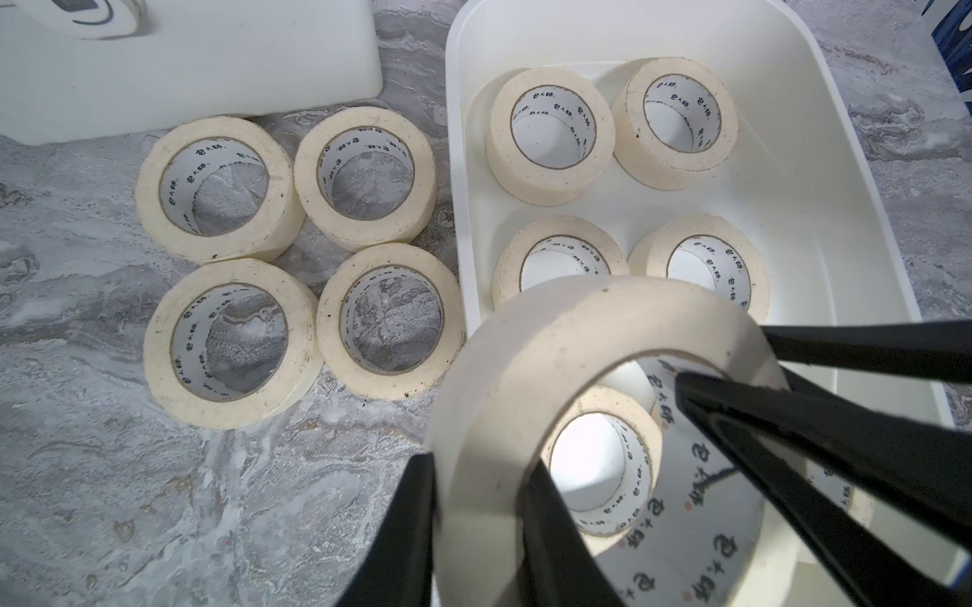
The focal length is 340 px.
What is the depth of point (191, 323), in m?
0.259
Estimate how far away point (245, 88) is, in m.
0.281
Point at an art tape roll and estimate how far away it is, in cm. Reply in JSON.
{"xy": [552, 123], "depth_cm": 35.0}
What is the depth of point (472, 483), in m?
0.075
